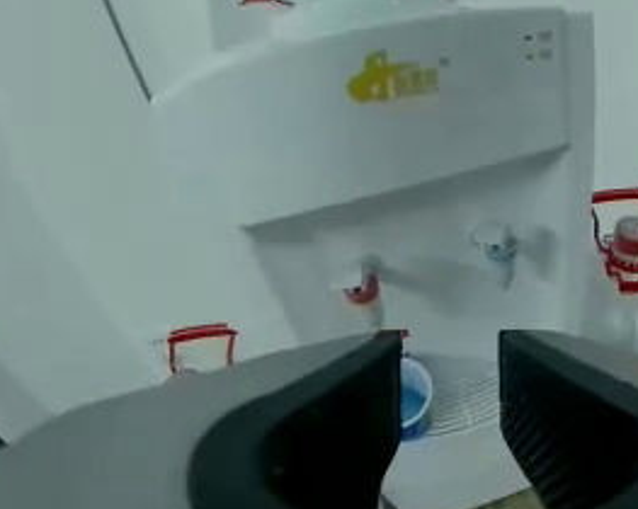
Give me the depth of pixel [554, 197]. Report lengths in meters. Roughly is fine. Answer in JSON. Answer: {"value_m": 0.26}
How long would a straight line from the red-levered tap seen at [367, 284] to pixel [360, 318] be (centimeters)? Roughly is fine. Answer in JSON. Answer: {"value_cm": 4}
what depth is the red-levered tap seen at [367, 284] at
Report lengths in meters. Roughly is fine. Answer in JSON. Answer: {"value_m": 0.27}
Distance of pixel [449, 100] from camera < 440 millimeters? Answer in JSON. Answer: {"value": true}
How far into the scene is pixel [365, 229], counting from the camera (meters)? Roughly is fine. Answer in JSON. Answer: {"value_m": 0.30}
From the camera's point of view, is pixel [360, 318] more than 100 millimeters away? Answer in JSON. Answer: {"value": true}
